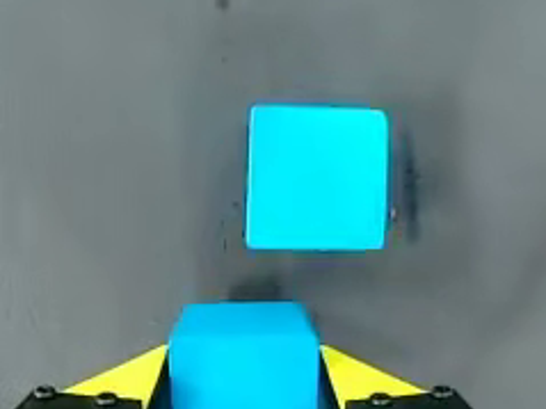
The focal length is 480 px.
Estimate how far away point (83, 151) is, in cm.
12.7
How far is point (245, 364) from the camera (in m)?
0.090
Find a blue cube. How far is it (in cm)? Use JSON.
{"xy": [316, 158], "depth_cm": 9.8}
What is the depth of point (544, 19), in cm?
13.1
